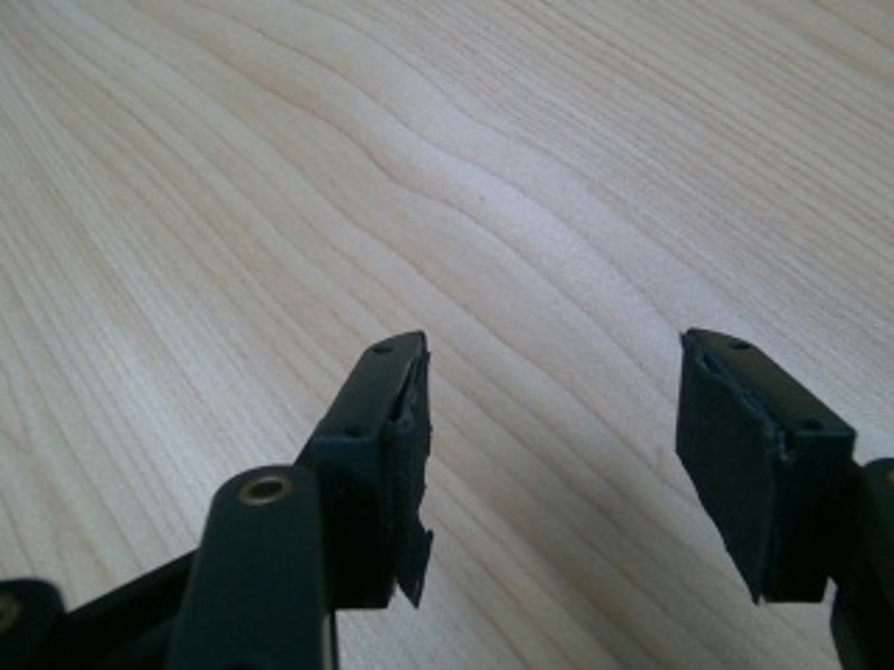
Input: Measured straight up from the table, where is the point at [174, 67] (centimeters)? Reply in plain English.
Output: It's 0.0 centimetres up.
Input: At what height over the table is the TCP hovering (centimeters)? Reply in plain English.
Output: The drop is 2.3 centimetres.
